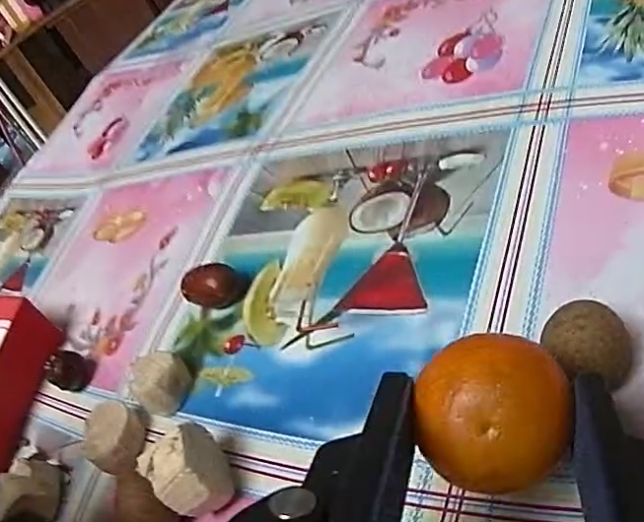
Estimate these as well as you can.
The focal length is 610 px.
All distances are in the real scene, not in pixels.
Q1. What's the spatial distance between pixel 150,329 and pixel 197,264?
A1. Close to 3.4 centimetres.

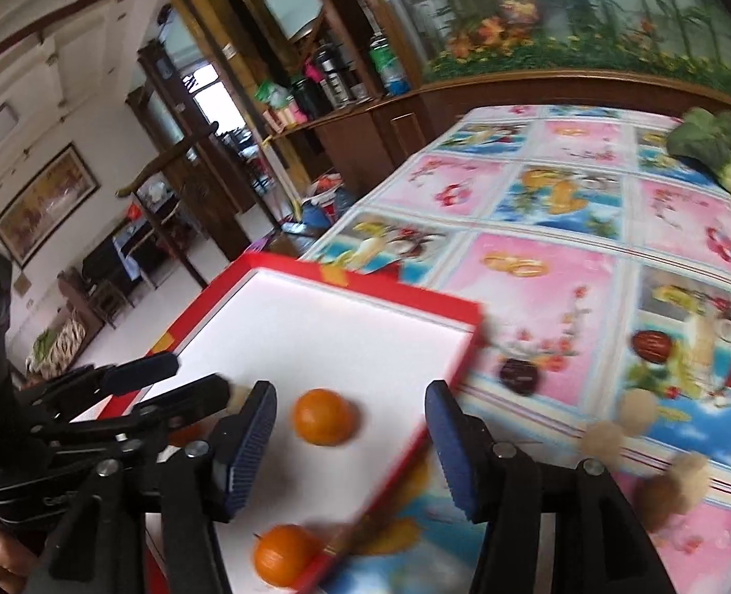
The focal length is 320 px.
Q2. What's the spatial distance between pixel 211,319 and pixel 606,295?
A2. Close to 33.5 centimetres.

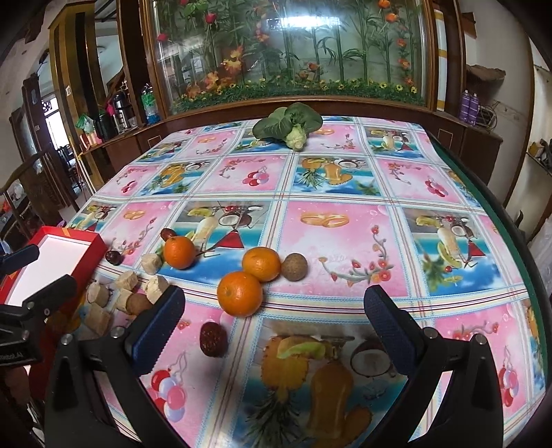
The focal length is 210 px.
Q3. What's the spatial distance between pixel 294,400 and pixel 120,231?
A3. Close to 29.8 centimetres.

